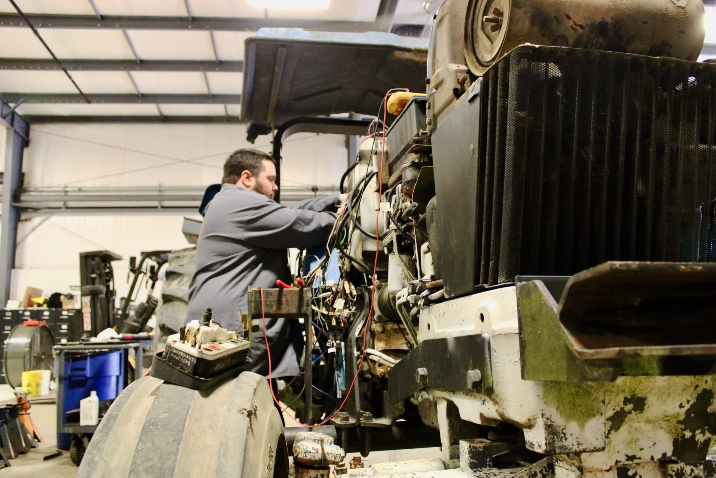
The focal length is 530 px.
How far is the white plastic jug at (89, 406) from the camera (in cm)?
424.2
